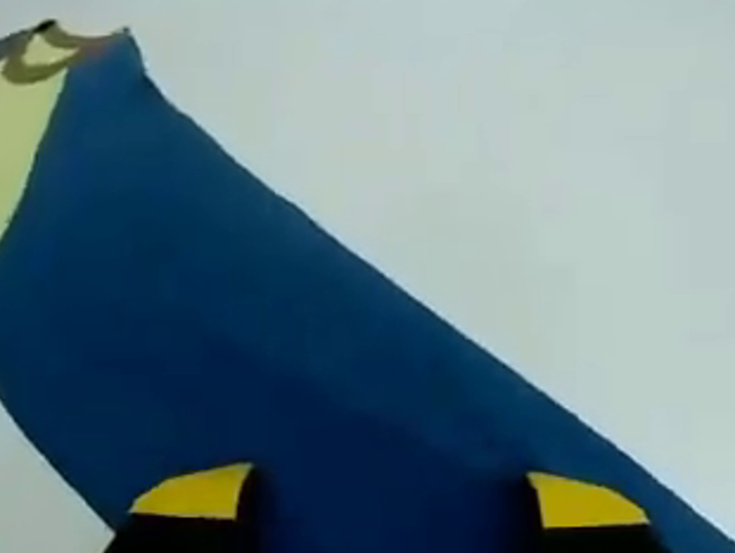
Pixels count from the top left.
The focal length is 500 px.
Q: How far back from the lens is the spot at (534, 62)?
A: 23.7 centimetres
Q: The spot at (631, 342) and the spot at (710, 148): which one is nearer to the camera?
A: the spot at (631, 342)
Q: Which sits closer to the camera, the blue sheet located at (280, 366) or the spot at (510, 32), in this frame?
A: the blue sheet located at (280, 366)
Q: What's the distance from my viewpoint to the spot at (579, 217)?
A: 17.5 centimetres
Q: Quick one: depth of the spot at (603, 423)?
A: 13.0 centimetres
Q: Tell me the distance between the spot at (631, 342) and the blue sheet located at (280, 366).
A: 10.9 centimetres
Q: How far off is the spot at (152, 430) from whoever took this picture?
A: 13.5 centimetres
